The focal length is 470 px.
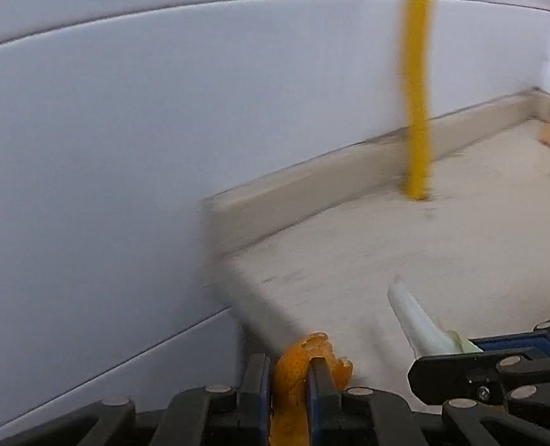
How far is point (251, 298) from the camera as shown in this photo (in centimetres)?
30.3

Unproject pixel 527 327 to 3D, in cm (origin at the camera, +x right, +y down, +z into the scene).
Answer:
(17.2, 6.9, 28.4)

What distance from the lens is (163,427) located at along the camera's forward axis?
0.270ft

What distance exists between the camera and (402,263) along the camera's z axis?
32.7 cm

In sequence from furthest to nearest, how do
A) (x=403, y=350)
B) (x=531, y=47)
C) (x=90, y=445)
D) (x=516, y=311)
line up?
(x=531, y=47), (x=516, y=311), (x=403, y=350), (x=90, y=445)

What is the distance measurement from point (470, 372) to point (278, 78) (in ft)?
0.71

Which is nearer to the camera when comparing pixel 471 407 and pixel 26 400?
pixel 471 407

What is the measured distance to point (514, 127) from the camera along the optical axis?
0.56m

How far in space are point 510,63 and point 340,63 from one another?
32.1 cm

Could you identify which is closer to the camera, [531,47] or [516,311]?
[516,311]

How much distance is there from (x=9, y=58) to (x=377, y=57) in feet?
0.86

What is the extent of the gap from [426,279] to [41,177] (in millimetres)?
251

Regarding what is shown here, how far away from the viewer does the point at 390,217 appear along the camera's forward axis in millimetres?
371

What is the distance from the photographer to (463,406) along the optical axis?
9.2cm

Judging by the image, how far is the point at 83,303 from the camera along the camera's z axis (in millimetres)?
275

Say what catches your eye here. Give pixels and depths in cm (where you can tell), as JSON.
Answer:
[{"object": "orange peel", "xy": [294, 414]}, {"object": "leaf", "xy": [414, 317]}, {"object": "yellow pipe", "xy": [423, 39], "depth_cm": 34.1}]

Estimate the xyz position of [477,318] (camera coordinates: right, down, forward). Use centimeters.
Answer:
(13.4, 6.2, 28.9)

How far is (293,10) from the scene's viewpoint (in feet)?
0.89
